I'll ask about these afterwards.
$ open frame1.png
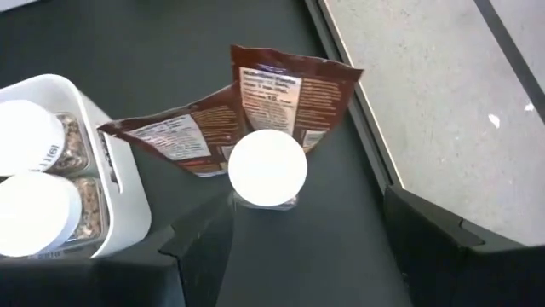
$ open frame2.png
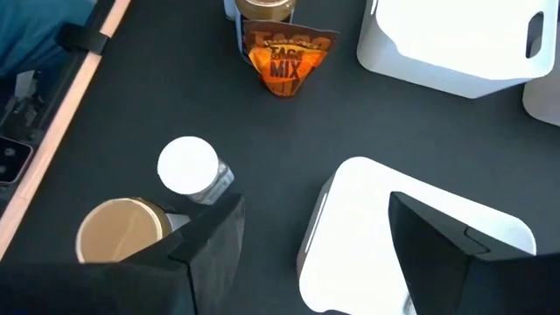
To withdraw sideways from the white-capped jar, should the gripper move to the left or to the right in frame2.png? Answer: right
